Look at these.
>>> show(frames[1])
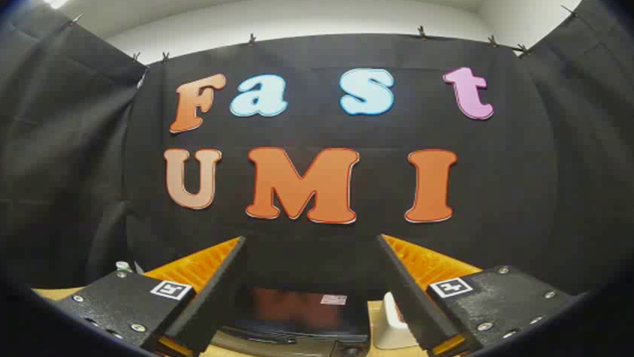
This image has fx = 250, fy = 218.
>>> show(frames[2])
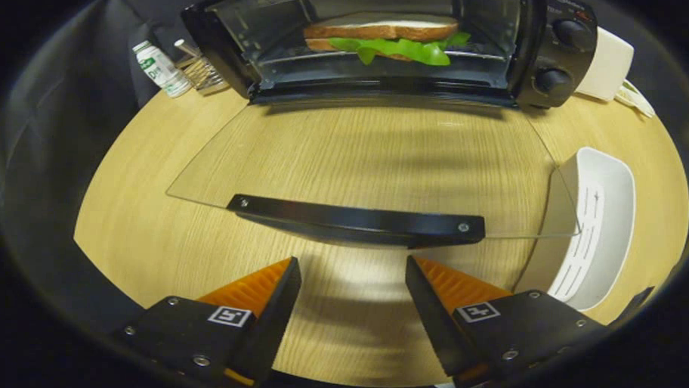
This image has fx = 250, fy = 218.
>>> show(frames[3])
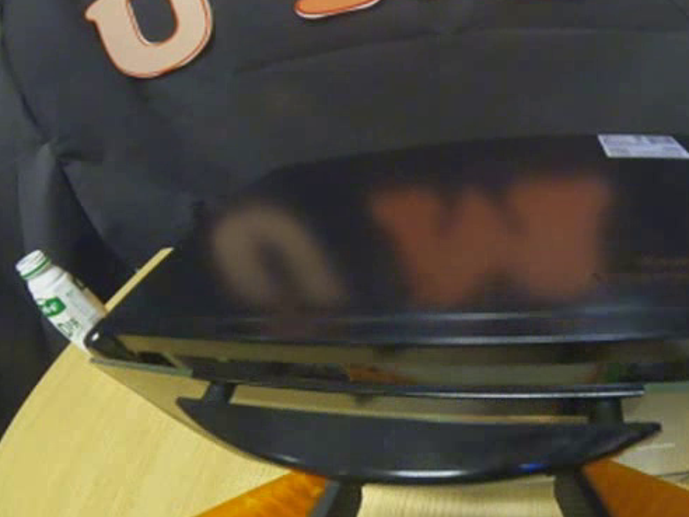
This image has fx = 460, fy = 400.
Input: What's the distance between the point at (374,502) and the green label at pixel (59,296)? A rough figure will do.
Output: 18 in
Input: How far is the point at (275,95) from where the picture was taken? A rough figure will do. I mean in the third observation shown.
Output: 27 in
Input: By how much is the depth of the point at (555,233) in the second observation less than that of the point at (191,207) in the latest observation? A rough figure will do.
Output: 31 in
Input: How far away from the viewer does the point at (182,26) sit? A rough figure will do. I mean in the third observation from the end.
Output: 61 in
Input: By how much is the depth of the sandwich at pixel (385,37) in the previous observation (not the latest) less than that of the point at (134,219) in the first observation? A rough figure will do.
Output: 32 in
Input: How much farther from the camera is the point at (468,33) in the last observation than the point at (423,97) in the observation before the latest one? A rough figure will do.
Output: 12 in
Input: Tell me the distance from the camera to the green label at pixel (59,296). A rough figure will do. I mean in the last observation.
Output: 19 in
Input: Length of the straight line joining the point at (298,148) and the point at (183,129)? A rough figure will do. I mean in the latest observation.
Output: 9 in
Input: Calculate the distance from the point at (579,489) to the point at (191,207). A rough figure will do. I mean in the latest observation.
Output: 36 in
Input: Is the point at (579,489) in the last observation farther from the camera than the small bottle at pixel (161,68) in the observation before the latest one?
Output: No
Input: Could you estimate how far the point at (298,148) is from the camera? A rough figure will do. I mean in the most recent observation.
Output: 29 in
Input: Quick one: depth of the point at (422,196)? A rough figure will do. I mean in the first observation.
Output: 30 in
